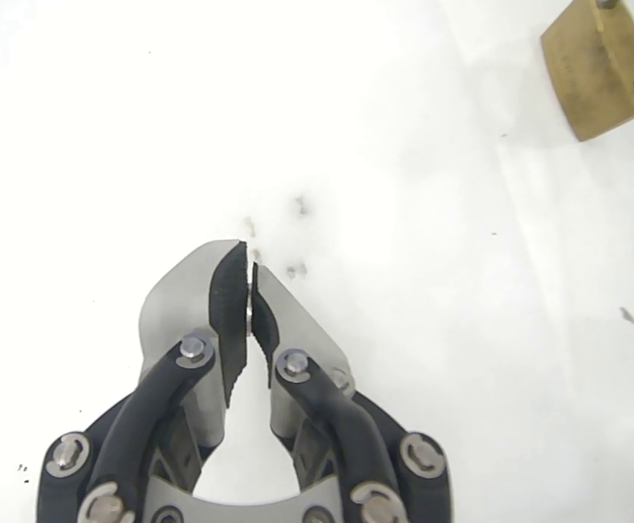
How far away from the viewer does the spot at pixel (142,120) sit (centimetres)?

Around 16.1cm.

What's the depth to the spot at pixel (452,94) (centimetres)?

Around 15.5cm.

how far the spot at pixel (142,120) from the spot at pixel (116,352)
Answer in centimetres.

Around 11.4cm.

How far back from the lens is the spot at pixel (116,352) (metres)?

Around 0.158m.

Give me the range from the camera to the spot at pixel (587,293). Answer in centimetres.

Around 15.3cm.

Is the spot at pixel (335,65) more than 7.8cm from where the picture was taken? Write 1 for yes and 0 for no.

1

